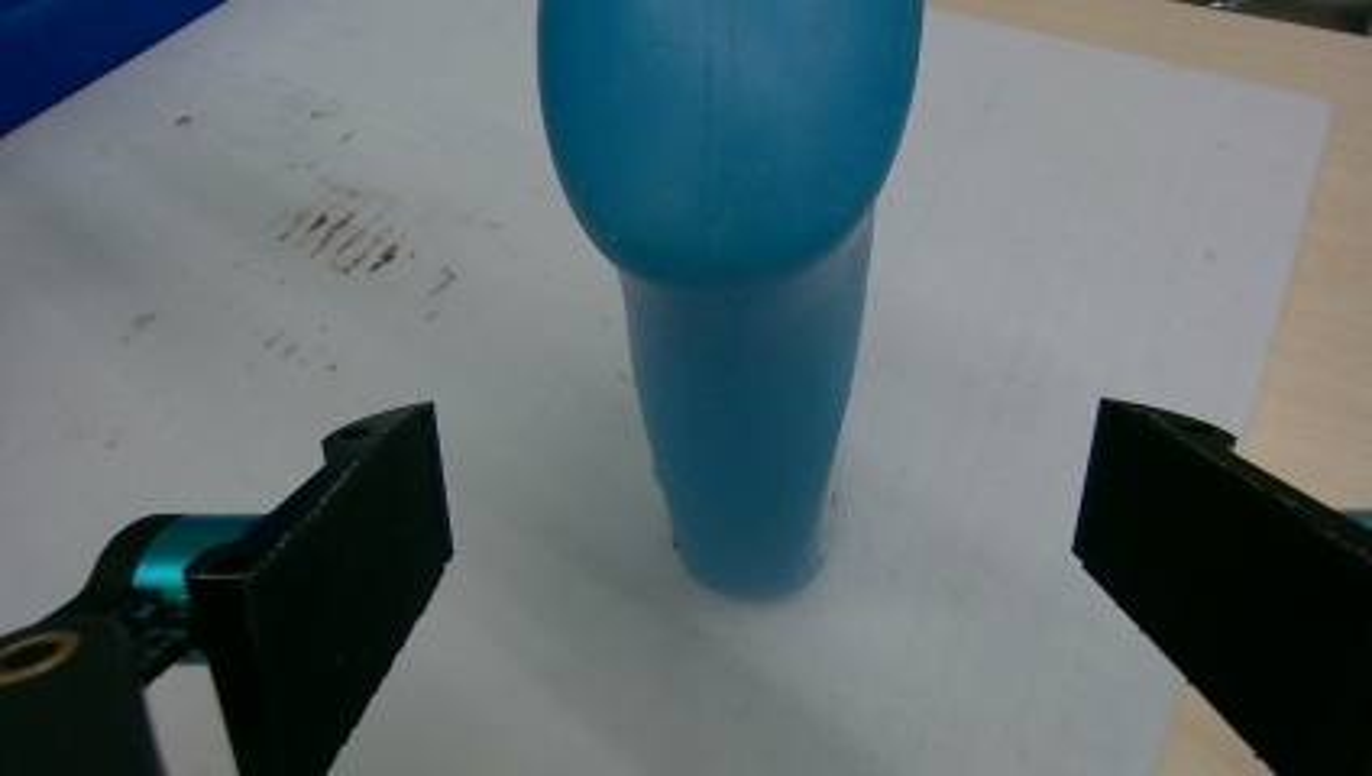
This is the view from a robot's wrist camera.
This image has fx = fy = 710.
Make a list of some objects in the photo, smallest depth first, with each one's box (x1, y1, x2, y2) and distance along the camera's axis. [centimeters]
1. blue plastic bottle: [537, 0, 922, 598]; 8.2 cm
2. white paper sheet: [0, 0, 1330, 776]; 31.8 cm

